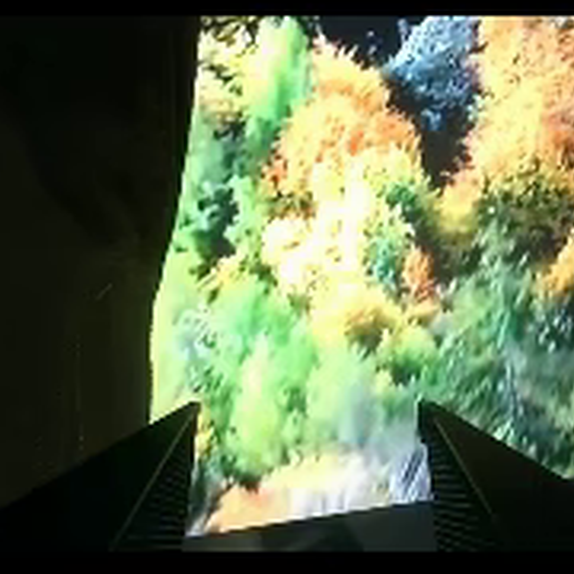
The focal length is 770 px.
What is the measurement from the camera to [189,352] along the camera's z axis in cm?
34.7

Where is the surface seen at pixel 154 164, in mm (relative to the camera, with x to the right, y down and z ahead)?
(-52, -49, 305)

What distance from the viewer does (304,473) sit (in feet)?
1.203

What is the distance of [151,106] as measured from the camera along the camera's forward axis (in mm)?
301

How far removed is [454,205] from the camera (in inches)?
14.07

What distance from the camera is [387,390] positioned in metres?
0.366

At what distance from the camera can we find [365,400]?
365mm

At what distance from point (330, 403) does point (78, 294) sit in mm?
131

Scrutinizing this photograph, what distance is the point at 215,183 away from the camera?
334 millimetres

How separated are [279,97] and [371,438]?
0.165m

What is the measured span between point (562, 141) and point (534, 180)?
2.2 cm

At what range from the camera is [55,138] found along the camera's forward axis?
290 mm

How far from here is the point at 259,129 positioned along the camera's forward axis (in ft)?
1.101

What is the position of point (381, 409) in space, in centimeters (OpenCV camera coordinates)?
(4.5, 5.9, 36.7)

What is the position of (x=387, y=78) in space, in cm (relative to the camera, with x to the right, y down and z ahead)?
(4.5, -9.4, 34.6)

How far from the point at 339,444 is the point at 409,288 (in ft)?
0.269

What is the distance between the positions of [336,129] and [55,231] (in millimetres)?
131

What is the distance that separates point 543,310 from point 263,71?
175 mm
